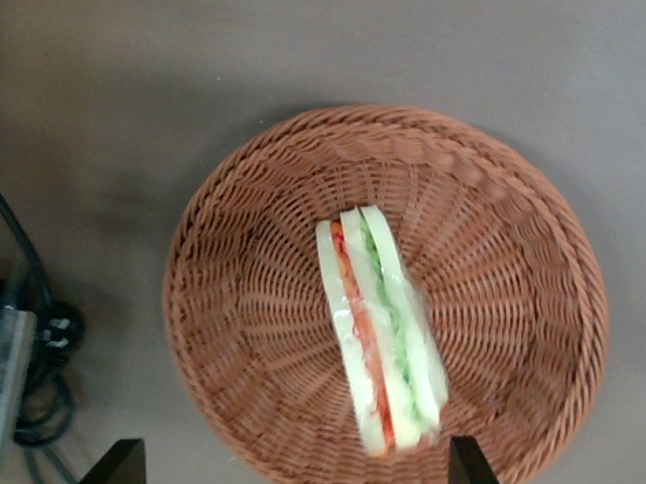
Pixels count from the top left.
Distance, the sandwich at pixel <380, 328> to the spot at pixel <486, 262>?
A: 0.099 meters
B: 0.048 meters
A
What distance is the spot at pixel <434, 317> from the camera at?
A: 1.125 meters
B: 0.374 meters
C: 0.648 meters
B
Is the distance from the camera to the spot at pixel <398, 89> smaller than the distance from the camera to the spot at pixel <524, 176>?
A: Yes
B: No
B
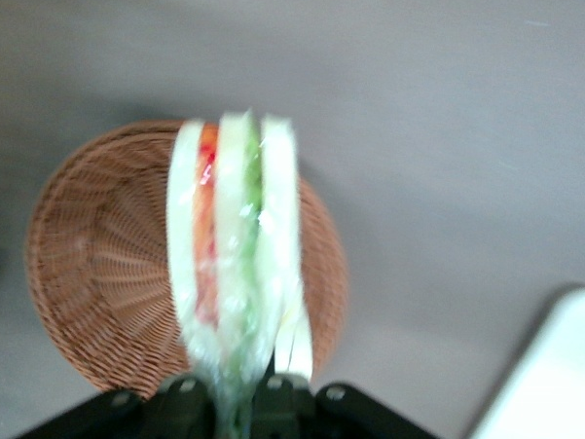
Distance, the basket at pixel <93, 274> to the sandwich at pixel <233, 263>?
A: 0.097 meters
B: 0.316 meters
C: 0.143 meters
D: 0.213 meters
B
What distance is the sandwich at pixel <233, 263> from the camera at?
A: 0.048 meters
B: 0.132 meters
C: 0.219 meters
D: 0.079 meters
B
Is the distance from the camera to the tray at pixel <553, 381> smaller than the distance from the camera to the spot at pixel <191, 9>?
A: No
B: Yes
A
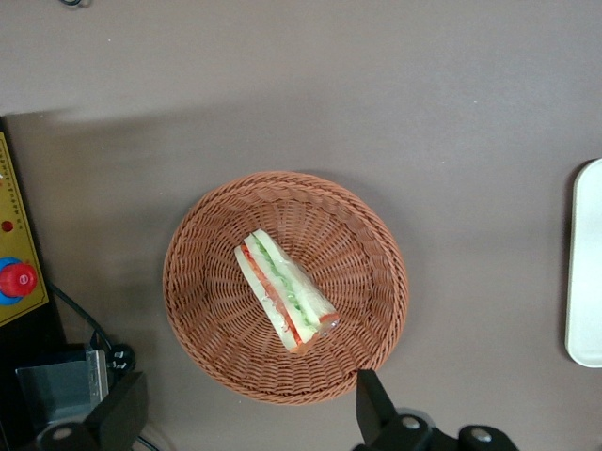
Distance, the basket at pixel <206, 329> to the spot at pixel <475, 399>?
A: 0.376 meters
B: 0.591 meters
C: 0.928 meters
A
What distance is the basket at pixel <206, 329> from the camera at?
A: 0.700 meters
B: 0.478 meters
B
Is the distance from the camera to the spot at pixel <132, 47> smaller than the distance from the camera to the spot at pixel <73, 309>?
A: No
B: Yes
B
